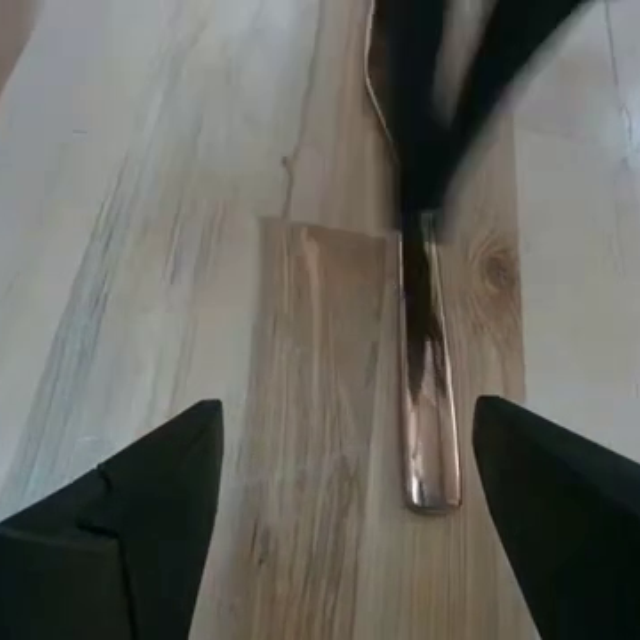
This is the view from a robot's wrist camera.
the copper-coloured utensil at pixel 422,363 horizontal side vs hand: right
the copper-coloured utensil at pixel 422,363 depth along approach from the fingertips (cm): 6
